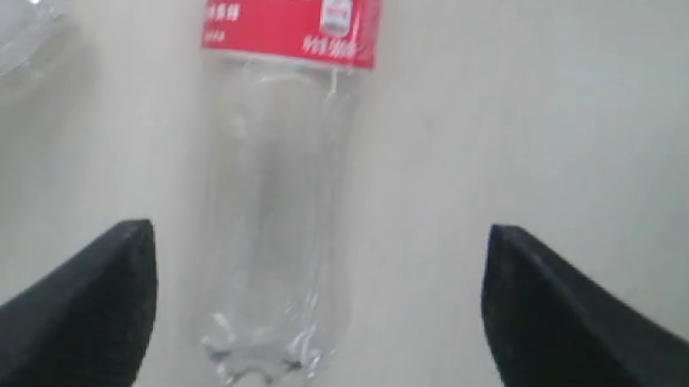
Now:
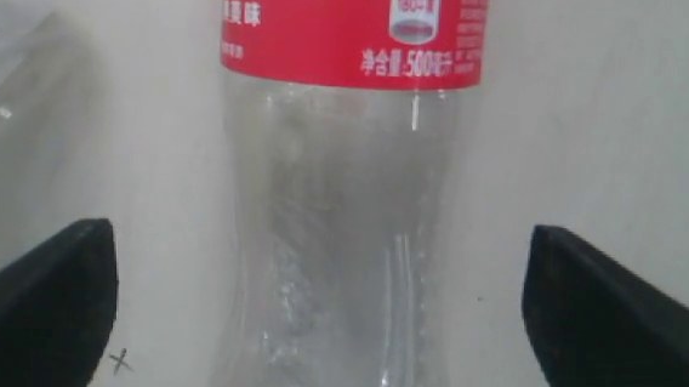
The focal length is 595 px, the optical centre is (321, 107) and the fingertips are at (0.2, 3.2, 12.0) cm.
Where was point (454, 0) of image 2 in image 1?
[359, 13]
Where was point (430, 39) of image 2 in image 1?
[344, 34]
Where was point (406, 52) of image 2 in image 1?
[330, 40]
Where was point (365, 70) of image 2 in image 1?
[304, 50]
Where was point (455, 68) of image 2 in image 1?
[359, 55]
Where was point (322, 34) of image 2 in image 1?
[279, 26]
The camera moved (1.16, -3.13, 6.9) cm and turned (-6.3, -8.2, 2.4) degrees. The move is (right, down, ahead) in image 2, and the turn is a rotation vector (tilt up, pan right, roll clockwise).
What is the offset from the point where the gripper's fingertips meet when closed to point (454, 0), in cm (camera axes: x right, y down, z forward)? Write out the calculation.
Match in image 1: (359, 13)
Lens distortion: small
Without the rotation = (359, 13) rotated by (6.3, 8.2, -2.4) degrees = (442, -62)
Shift in y = -62 - 0 = -62 px
Pixels from centre = -62 - 107 = -169 px
Depth = (focal length × move down - pixels from centre × move ahead) / shift = (595 × (-3.13) - (-169) × 6.9) / (-62) = (-1862.35 - (-1166.1)) / (-62) = -696.25 / (-62) = 11.2 cm
Right of the camera = (x - centre x) × depth / focal length = (454 - 321) × 11.2 / 595 = 2.5 cm
Down from the camera = (y - centre y) × depth / focal length = (0 - 107) × 11.2 / 595 = -2.0 cm
Offset = (right, down, depth) - fingertips = (2.5, -2.0, 11.2) - (0.2, 3.2, 12.0) = (2.3, -5.2, -0.8) cm
If I closed now, would that point be between the fingertips? no
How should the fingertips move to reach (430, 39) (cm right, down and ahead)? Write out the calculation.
Match in image 1: (344, 34)
Lens distortion: small
Without the rotation = (344, 34) rotated by (6.3, 8.2, -2.4) degrees = (427, -38)
Shift in y = -38 - 39 = -77 px
Pixels from centre = -38 - 107 = -145 px
Depth = (focal length × move down - pixels from centre × move ahead) / shift = (595 × (-3.13) - (-145) × 6.9) / (-77) = (-1862.35 - (-1000.5)) / (-77) = -861.85 / (-77) = 11.2 cm
Right of the camera = (x - centre x) × depth / focal length = (430 - 321) × 11.2 / 595 = 2.1 cm
Down from the camera = (y - centre y) × depth / focal length = (39 - 107) × 11.2 / 595 = -1.3 cm
Offset = (right, down, depth) - fingertips = (2.1, -1.3, 11.2) - (0.2, 3.2, 12.0) = (1.9, -4.5, -0.8) cm
If I closed now, would that point be between the fingertips? no
